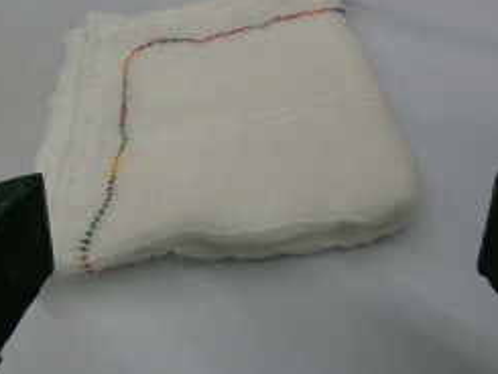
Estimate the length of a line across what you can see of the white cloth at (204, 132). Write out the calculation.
Physical span: about 15.1 cm
Opposite edges: (37, 167), (383, 95)
Apparent span = sqrt((383 - 37)^2 + (167 - 95)^2) = 353 px
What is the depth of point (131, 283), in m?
0.150
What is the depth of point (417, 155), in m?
0.158
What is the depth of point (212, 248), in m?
0.151
